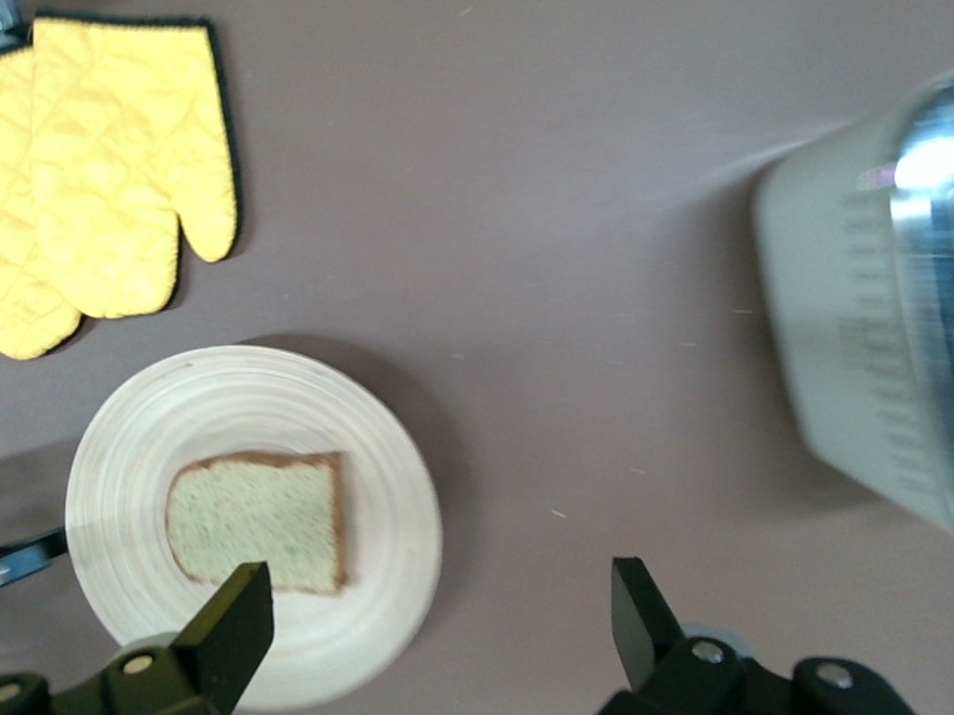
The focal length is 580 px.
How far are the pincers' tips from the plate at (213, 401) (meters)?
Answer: 0.353 m
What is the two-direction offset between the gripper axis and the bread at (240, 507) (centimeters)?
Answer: Left 18.2 cm, down 9.5 cm
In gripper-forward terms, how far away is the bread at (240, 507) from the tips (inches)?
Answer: 11.7 in
